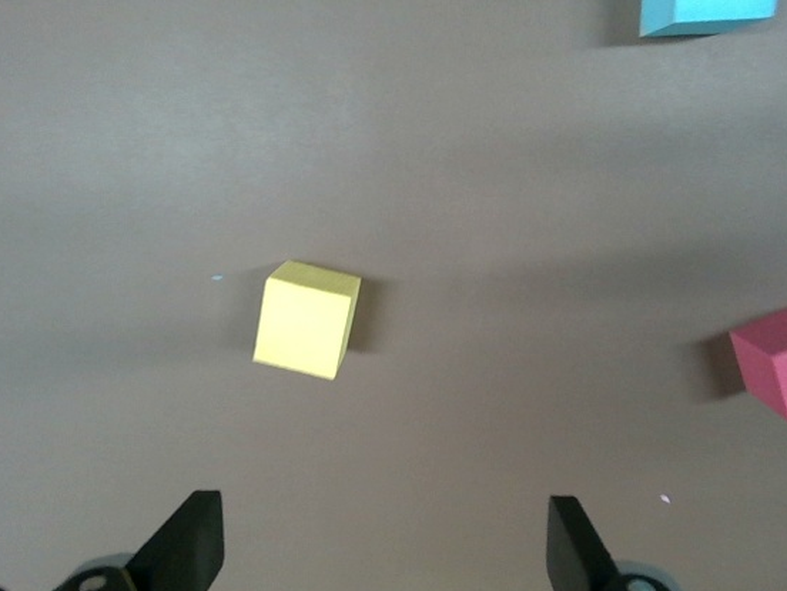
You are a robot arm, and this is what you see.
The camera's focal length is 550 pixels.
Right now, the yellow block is 9.5 inches from the gripper tips.
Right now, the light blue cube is 13.5 inches from the gripper tips.
